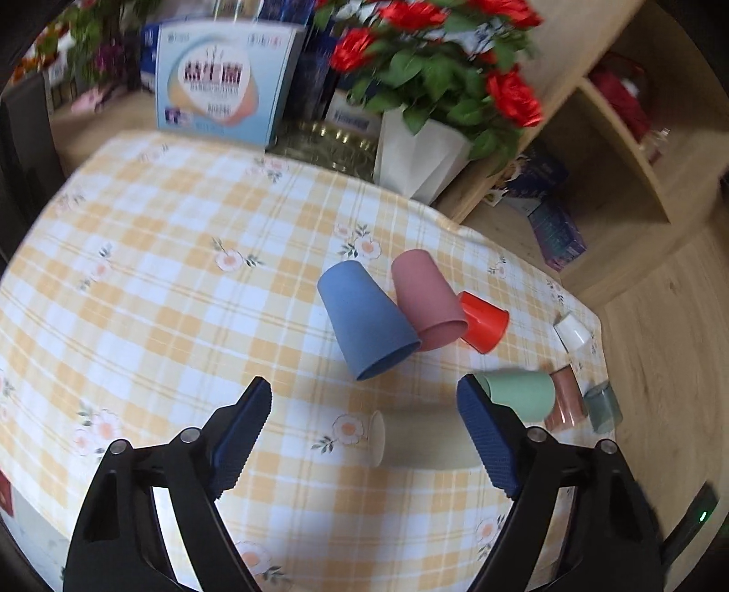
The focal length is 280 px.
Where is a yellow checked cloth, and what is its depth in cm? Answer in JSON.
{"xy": [163, 282], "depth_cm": 24.5}
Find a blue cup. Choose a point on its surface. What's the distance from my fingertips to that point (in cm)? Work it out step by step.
Where the fingertips would meet: pixel (362, 375), depth ≈ 13.1 cm
Blue cup: pixel (376, 336), depth ≈ 23.5 cm
Ahead = object depth − fingertip depth = 23.5 − 13.1 = 10.4 cm
Right of the fingertips ≈ 1.2 cm
Down from the fingertips ≈ -0.6 cm
Straight-line distance = √(ahead² + right² + down²) = √(10.4² + 1.2² + (-0.6)²) = 10.5 cm
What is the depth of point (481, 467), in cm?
27.4
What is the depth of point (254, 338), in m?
0.26
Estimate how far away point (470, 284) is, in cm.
41.9
